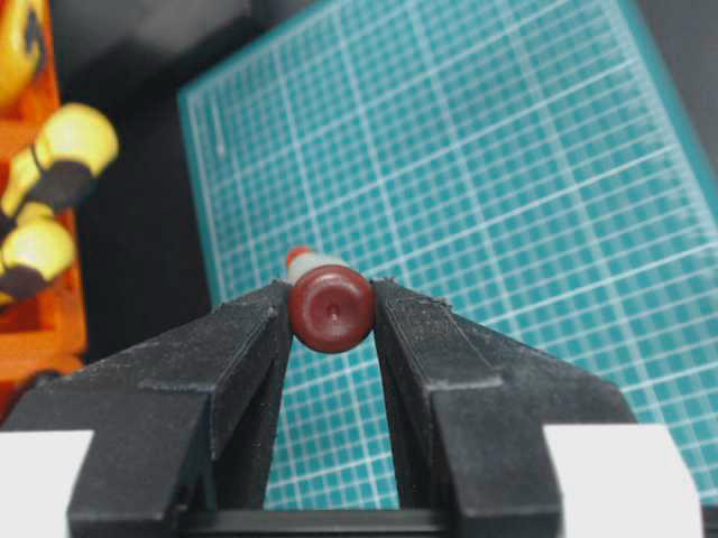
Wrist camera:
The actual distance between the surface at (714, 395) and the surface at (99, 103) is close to 48.4 cm.
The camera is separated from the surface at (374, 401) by 39.6 cm.
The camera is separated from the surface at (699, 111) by 33.8 cm.
